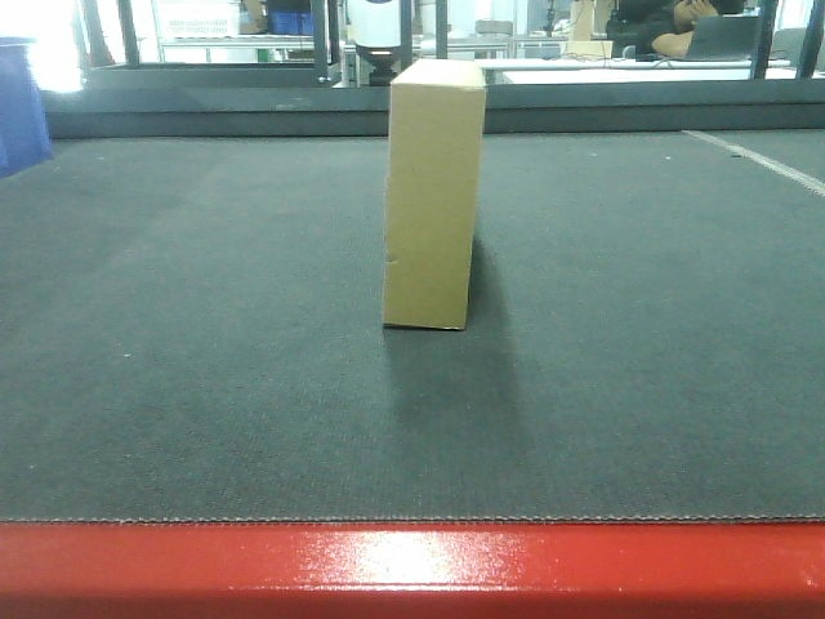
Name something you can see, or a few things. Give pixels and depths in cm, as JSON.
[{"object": "tan cardboard box", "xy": [437, 107], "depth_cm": 35.5}, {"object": "dark metal frame structure", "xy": [316, 75], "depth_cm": 179.2}, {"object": "blue plastic bin at left", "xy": [25, 133], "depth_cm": 88.3}, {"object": "dark grey conveyor belt", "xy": [192, 279], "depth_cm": 52.8}]
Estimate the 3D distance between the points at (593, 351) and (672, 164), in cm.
59.7
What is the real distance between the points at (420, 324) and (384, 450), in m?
0.120
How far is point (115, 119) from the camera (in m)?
1.069
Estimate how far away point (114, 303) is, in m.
0.480
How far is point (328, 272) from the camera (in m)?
0.532
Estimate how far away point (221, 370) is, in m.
0.381
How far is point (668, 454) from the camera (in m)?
0.295
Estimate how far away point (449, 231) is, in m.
0.382
